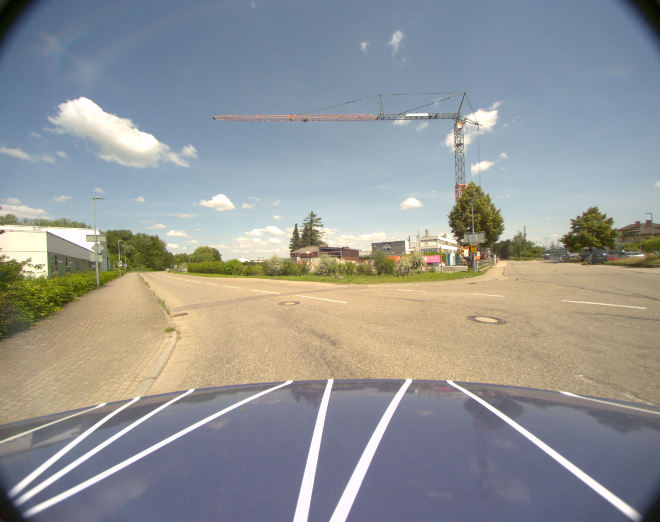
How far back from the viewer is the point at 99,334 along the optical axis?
5.56 m

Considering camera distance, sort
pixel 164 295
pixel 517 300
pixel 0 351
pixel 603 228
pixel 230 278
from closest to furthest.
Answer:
pixel 0 351, pixel 517 300, pixel 164 295, pixel 230 278, pixel 603 228

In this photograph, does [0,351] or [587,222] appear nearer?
[0,351]

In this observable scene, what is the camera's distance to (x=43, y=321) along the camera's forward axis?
21.8 ft

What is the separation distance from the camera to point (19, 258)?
646 inches

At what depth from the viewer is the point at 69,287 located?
9.75 metres

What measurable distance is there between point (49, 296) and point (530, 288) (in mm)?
18929

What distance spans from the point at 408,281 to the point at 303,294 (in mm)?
7982

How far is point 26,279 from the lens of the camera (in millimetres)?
7595

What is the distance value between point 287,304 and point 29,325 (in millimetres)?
6591

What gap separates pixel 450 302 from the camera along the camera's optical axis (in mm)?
8363

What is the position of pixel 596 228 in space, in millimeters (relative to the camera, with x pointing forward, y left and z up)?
(39201, -44929, 5864)

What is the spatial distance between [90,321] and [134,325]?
174 cm

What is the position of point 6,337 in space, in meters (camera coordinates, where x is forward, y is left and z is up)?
(4.95, 6.94, -1.58)

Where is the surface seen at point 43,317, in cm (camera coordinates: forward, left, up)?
(670, 832, -157)

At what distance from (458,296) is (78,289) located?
18.6 meters

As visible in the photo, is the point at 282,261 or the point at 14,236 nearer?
the point at 14,236

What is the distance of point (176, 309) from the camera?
9.14 meters

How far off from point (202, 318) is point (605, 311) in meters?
11.6

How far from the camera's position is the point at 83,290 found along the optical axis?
13.2 m

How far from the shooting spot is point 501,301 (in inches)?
330

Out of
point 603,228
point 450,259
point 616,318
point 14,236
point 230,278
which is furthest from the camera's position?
point 603,228

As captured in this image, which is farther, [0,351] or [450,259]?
[450,259]
